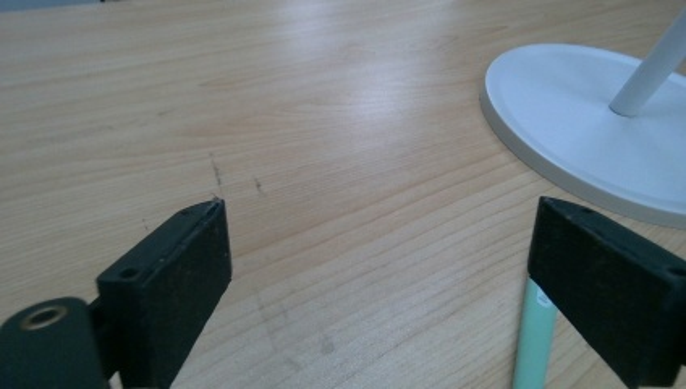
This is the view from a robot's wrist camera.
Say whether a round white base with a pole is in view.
Yes, a round white base with a pole is in view.
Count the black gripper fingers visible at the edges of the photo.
There are two black gripper fingers.
What's the straight distance from the green handle @ (536, 336) over to the point at (211, 55) (meters)?
0.305
Determine whether the green handle @ (536, 336) is positioned at a distance of less than 0.2 m from the camera. Yes or no?
Yes
In the actual world, the point at (267, 78) is how far from the point at (25, 303) (meters)?
0.206
Depth of the point at (211, 55) from the viewer (meters)?
0.299
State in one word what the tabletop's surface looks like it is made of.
Wood
